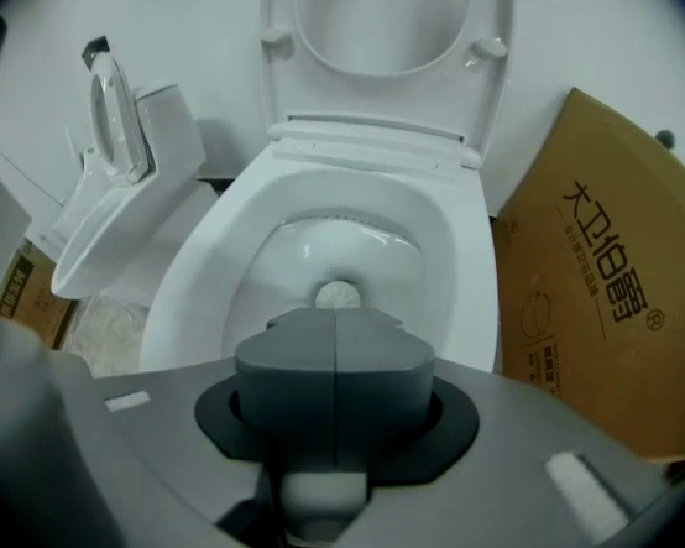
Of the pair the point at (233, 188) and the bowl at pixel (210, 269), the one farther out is the point at (233, 188).
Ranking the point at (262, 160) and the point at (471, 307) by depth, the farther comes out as the point at (262, 160).
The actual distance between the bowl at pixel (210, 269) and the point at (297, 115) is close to 28.8cm.
